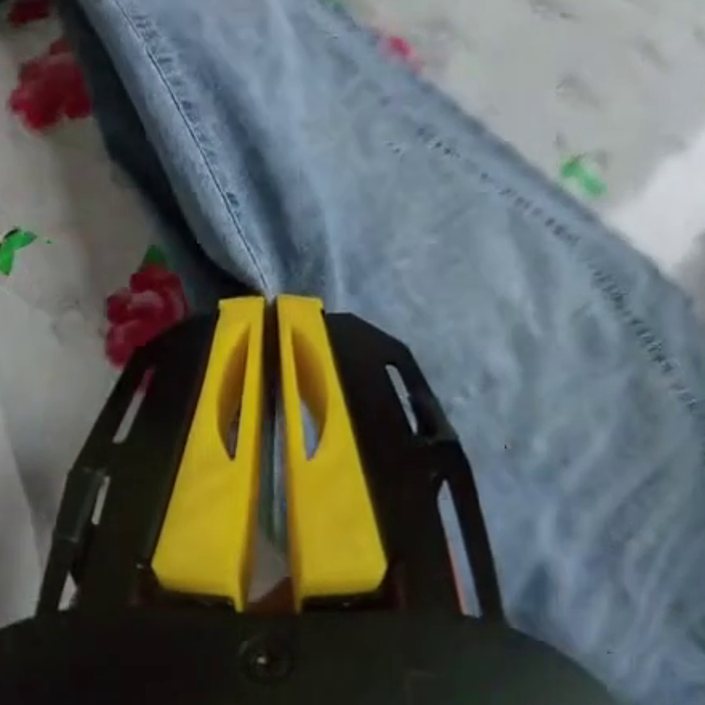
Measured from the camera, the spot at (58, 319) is 249 mm away.
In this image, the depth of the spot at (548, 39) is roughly 341 mm.
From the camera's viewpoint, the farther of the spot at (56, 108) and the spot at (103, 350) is the spot at (56, 108).
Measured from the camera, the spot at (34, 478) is 226 mm away.
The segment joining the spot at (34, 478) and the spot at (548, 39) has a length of 540 mm.
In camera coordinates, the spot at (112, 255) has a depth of 263 mm.
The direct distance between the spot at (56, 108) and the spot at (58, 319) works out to 202 mm.
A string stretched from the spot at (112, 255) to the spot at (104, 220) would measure 30 mm.
